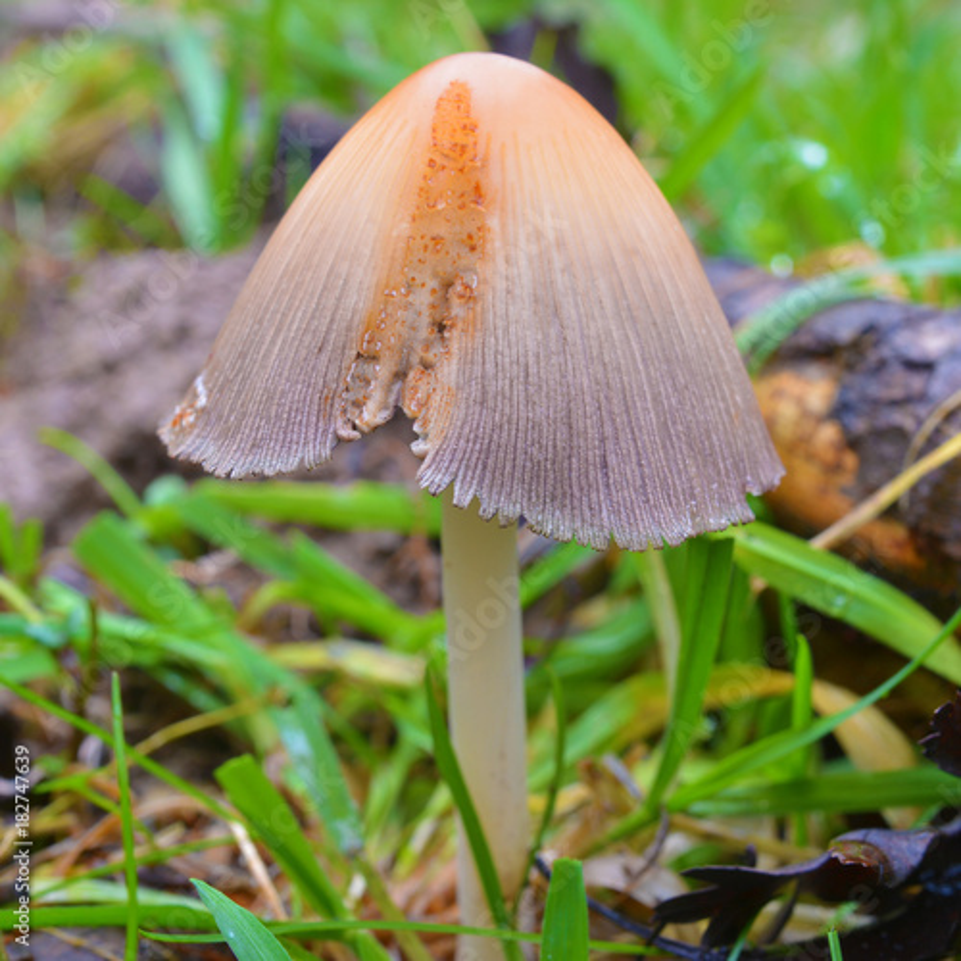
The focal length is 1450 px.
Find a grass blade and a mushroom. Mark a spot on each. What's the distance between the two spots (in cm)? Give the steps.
Grass blade: at (694, 654), depth ~ 13.4 cm
Mushroom: at (492, 369), depth ~ 10.9 cm
Offset across the image ~ 3.1 cm
Depth offset = 13.4 - 10.9 = 2.5 cm
Total distance = sqrt(offset across the image**2 + depth offset**2) = sqrt(3.1**2 + 2.5**2) = 4.0 cm
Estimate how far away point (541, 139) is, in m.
0.11
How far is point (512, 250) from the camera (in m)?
0.11
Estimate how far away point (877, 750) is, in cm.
14.5
